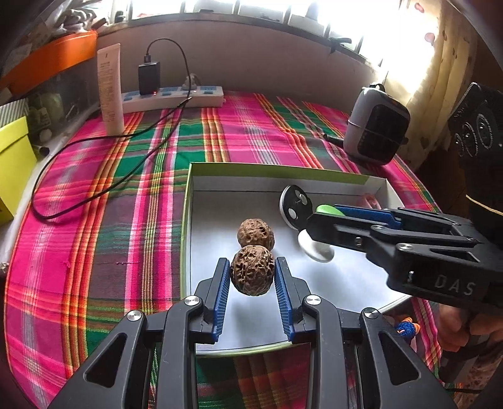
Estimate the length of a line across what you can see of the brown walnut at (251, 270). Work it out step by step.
Actual size ≈ 3.0 cm
Edge pixels: (250, 295), (254, 245)
Size in the image = √((254 − 250)² + (295 − 245)²) = 50 px
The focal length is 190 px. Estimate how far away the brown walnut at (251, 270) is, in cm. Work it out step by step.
Depth = focal length × actual size / size in the image = 190 × 3.0 / 50 = 11.4 cm
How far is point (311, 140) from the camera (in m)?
0.29
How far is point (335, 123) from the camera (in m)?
0.40
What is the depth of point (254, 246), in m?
0.12
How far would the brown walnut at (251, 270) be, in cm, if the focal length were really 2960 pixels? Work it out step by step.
Depth = focal length × actual size / size in the image = 2960 × 3.0 / 50 = 177.6 cm
